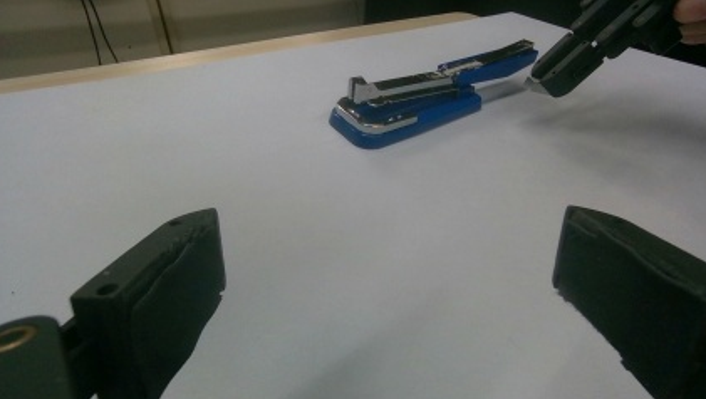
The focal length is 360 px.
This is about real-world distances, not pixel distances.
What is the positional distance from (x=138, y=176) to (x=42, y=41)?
1222 millimetres

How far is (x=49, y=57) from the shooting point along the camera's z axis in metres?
1.08

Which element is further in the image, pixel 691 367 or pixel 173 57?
pixel 173 57

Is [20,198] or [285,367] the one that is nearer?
[285,367]

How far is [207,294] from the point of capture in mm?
81

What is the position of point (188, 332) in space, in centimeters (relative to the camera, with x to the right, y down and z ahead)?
(-3.3, 2.7, 7.3)

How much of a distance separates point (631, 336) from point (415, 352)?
0.298 ft

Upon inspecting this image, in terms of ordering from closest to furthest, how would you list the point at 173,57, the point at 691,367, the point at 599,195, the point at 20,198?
the point at 691,367, the point at 20,198, the point at 599,195, the point at 173,57

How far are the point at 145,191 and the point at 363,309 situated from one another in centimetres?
14.8

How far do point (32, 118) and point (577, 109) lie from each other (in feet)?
1.49

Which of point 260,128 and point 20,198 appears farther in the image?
point 260,128

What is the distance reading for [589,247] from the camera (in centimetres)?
8.1

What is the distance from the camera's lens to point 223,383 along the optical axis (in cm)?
13.6

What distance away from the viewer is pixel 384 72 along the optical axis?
1.222 feet

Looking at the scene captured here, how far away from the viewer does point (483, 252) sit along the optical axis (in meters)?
0.19

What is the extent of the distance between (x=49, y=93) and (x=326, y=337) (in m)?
0.32

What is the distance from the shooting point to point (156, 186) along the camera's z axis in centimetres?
21.9

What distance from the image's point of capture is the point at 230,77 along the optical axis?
0.34 m

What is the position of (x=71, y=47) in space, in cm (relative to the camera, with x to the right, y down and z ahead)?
(-86.4, -46.6, 109.8)

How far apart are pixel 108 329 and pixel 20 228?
0.19 meters

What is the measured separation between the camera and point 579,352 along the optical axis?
0.15m

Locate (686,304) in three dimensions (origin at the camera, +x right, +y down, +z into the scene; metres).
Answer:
(0.056, 0.018, 0.061)

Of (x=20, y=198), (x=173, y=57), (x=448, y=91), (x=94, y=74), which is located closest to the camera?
(x=20, y=198)
